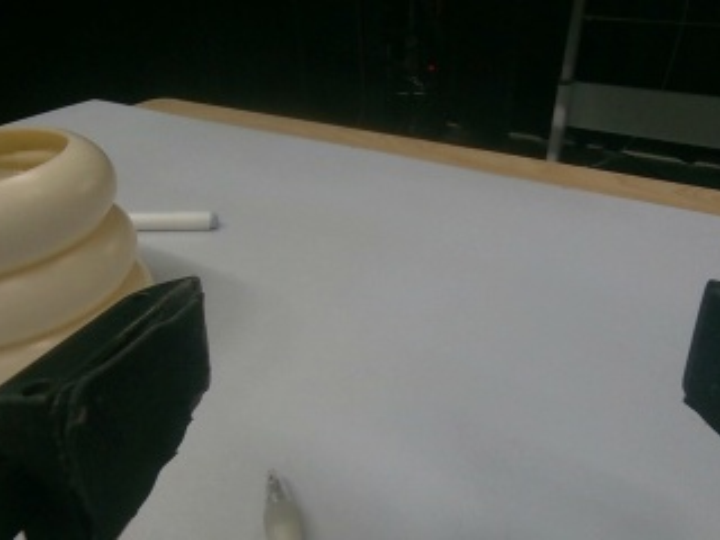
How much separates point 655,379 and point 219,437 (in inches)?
7.71

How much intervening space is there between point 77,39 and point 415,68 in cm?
135.4

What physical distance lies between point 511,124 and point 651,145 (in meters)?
0.522

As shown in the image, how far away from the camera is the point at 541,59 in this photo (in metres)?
1.588

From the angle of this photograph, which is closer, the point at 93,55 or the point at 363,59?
the point at 93,55

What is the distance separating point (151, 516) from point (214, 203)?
0.253 metres

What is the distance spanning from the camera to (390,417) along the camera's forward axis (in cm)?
21.0

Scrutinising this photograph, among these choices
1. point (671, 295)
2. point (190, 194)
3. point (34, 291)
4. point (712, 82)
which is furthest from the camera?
point (712, 82)

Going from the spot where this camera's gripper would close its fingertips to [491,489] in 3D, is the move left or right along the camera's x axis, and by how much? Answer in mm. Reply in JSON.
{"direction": "right", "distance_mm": 32}

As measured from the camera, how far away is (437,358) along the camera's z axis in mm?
236

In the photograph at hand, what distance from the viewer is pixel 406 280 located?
0.291 meters

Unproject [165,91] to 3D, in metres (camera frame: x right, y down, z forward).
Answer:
(-0.433, -0.401, 1.124)

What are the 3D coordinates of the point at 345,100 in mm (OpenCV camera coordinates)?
(-44, -552, 1593)

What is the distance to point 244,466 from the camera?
195 mm

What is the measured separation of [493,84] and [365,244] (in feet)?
5.302

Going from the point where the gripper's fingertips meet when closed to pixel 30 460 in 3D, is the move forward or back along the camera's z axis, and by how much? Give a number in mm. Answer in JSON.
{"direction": "back", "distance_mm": 52}

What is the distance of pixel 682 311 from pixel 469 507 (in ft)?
0.554

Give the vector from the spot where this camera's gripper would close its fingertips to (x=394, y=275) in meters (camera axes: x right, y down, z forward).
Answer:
(0.005, -0.003, 0.184)

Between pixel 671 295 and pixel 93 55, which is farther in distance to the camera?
pixel 93 55

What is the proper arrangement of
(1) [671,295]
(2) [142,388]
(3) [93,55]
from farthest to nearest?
(3) [93,55] → (1) [671,295] → (2) [142,388]

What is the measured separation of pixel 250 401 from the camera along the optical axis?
22.2cm

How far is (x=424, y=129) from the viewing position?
200.6 cm

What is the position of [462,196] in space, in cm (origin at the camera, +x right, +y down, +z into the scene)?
(8.0, -5.7, 37.7)

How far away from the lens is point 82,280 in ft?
0.709

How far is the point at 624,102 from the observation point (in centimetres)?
148.6

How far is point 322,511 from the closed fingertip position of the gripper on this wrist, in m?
0.109

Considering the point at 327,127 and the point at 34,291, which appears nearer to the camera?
the point at 34,291
